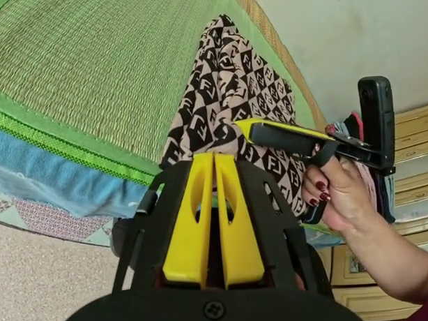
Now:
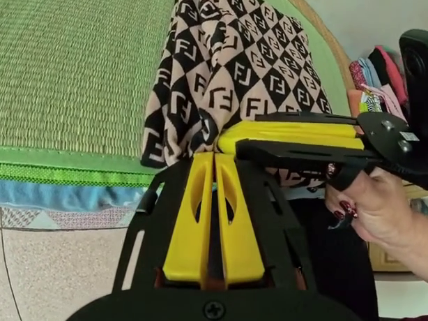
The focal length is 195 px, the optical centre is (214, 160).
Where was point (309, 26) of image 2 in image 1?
[296, 89]
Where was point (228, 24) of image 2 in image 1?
[240, 78]
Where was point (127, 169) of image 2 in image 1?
[147, 170]
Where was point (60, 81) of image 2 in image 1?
[106, 81]
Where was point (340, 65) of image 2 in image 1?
[317, 126]
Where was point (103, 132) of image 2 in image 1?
[134, 134]
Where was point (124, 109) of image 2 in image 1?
[152, 122]
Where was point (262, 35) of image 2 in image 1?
[260, 90]
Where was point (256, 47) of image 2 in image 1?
[255, 99]
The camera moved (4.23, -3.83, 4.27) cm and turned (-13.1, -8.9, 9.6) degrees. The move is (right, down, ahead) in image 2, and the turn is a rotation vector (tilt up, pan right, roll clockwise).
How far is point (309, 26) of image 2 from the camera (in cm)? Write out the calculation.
Match in image 1: (296, 89)
Lens distortion: too large to triangulate
Depth by eye ≈ 78.0 cm
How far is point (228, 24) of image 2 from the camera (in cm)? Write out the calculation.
Match in image 1: (240, 78)
Lens distortion: too large to triangulate
Depth by eye ≈ 23.4 cm
